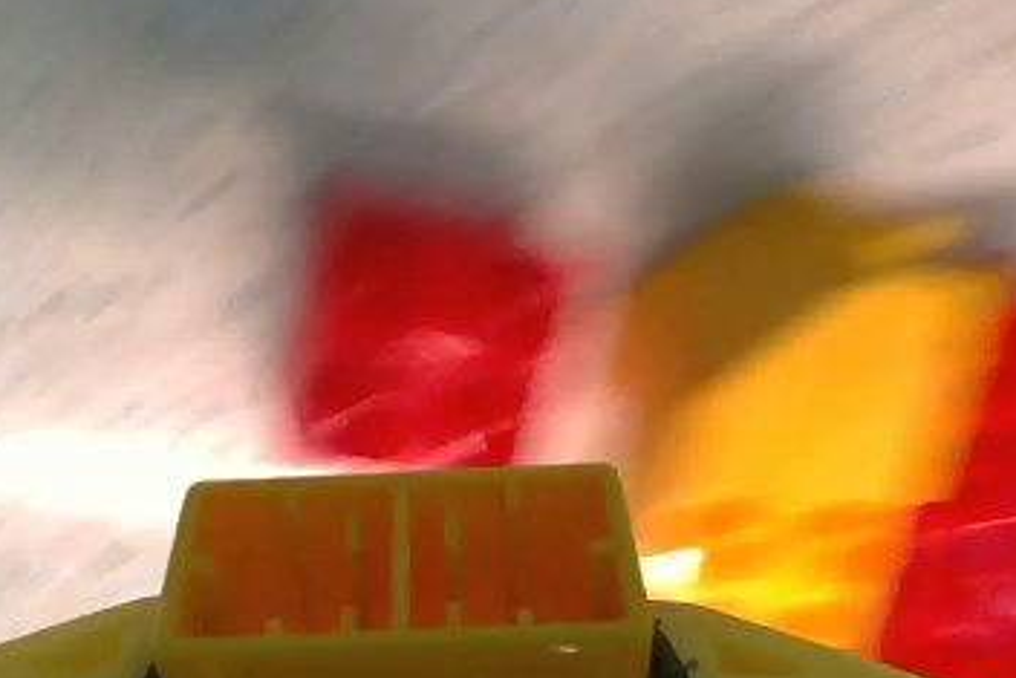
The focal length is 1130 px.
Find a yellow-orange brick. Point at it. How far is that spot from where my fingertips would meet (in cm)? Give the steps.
Where the fingertips would meet: pixel (413, 656), depth ≈ 9.3 cm
Yellow-orange brick: pixel (405, 633), depth ≈ 7.6 cm
Forward = object depth - fingertip depth = 7.6 - 9.3 = -1.7 cm
Right of the fingertips ≈ -0.1 cm
Down from the fingertips ≈ -0.8 cm
Total distance = √(forward² + right² + down²) = √((-1.7)² + (-0.1)² + (-0.8)²) = 1.9 cm
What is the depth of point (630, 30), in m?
0.143
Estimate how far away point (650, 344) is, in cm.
14.5
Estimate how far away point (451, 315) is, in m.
0.142
